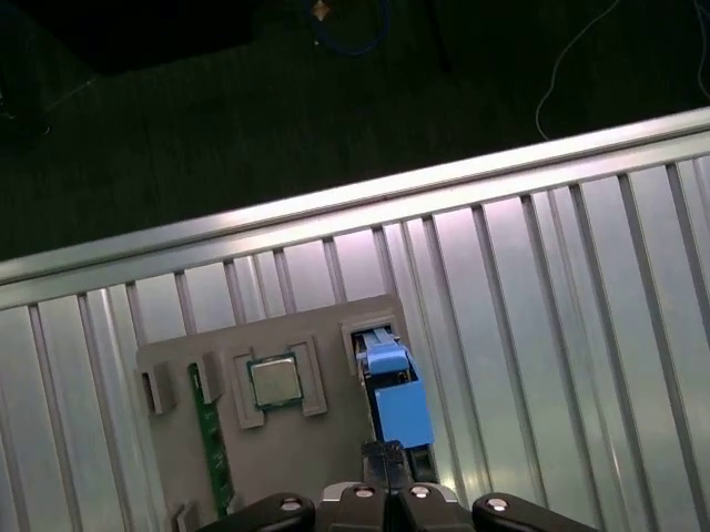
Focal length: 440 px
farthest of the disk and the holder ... The holder.
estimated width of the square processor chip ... 3.5cm.
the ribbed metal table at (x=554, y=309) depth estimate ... 34.1cm.
